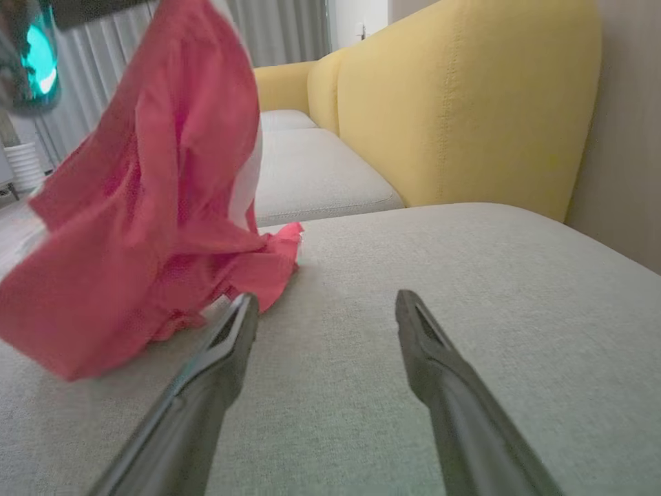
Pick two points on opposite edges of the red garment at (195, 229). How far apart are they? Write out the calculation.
Physical size ≈ 17.4 cm
Opposite edges: (75, 150), (283, 287)
Size in the image = sqrt((283 - 75)^2 + (287 - 150)^2) = 249 px
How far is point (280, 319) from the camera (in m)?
0.28
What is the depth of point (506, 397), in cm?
21.5
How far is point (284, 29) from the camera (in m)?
3.11
